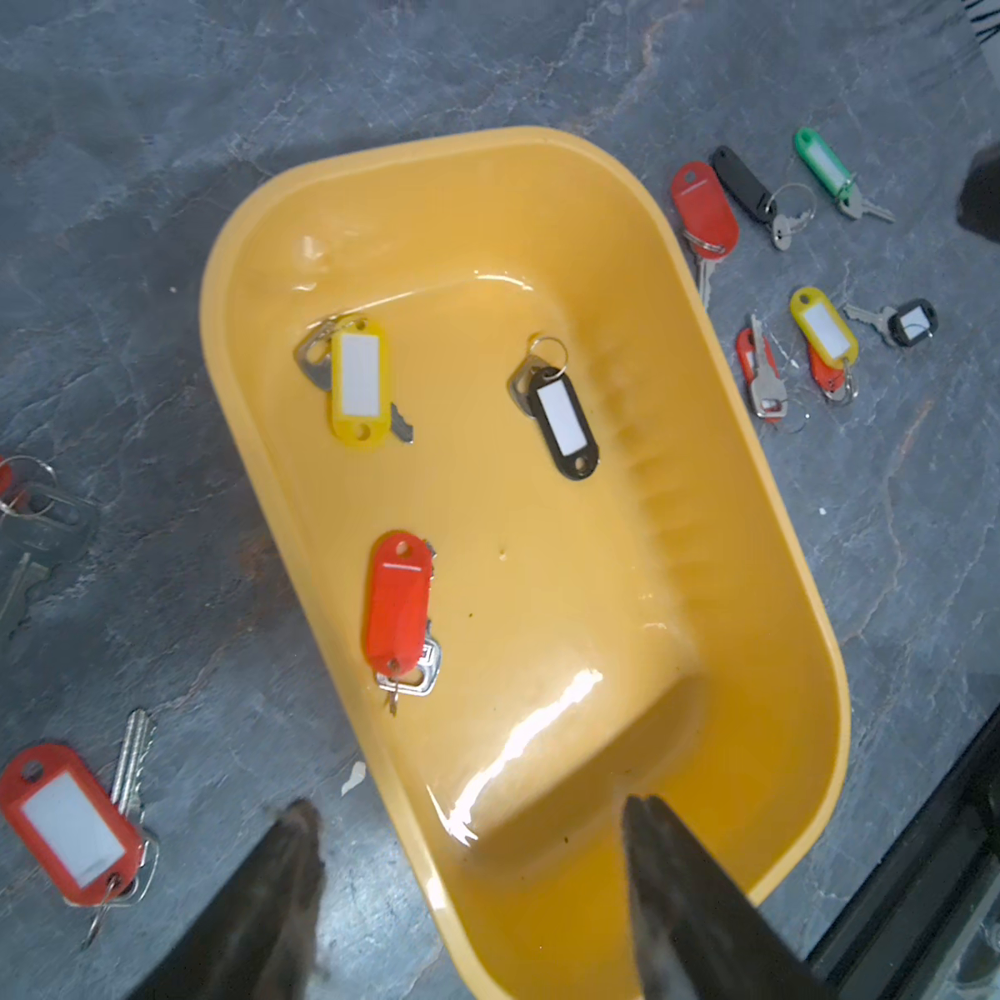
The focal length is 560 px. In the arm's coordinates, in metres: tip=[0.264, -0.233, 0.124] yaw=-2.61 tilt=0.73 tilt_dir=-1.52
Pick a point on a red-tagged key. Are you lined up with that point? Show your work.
Red-tagged key: at (86, 845)
Spot straight below the gripper: (393, 747)
Gap right in the image ≈ -0.077 m
Gap up in the image ≈ -0.032 m
Image right, in the arm's axes = (cos(yaw), sin(yaw)) = (cos(-2.61), sin(-2.61)) = (-0.862, -0.507)
Image up, in the arm's axes = (-sin(yaw), cos(yaw)) = (0.507, -0.862)
Move = gap right × image right + gap up × image up = -0.077 × (-0.862, -0.507) + (-0.032) × (0.507, -0.862) = (0.050, 0.067) m
New position = tip + move = (0.264, -0.233) + (0.050, 0.067) = (0.314, -0.166) m
Length of the move = √(0.050² + 0.067²) = 0.084 m
Lined up (within 0.02 m)? 0.084 ≥ 0.02, so no
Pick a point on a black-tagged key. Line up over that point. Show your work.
Black-tagged key: at (553, 401)
Spot straight below the gripper: (393, 747)
Gap right in the image ≈ 0.083 m
Gap up in the image ≈ 0.116 m
Image right, in the arm's axes = (cos(yaw), sin(yaw)) = (cos(-2.61), sin(-2.61)) = (-0.862, -0.507)
Image up, in the arm's axes = (-sin(yaw), cos(yaw)) = (0.507, -0.862)
Move = gap right × image right + gap up × image up = 0.083 × (-0.862, -0.507) + 0.116 × (0.507, -0.862) = (-0.013, -0.142) m
New position = tip + move = (0.264, -0.233) + (-0.013, -0.142) = (0.251, -0.375) m
Length of the move = √((-0.013)² + (-0.142)²) = 0.143 m
Lined up already (within 0.02 m)? 0.143 ≥ 0.02, so no
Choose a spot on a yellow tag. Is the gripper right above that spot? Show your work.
Yellow tag: at (814, 314)
Spot straight below the gripper: (393, 747)
Gap right in the image ≈ 0.250 m
Gap up in the image ≈ 0.185 m
Image right, in the arm's axes = (cos(yaw), sin(yaw)) = (cos(-2.61), sin(-2.61)) = (-0.862, -0.507)
Image up, in the arm's axes = (-sin(yaw), cos(yaw)) = (0.507, -0.862)
Move = gap right × image right + gap up × image up = 0.250 × (-0.862, -0.507) + 0.185 × (0.507, -0.862) = (-0.122, -0.286) m
New position = tip + move = (0.264, -0.233) + (-0.122, -0.286) = (0.142, -0.519) m
Length of the move = √((-0.122)² + (-0.286)²) = 0.311 m
Lined up (within 0.02 m)? 0.311 ≥ 0.02, so no
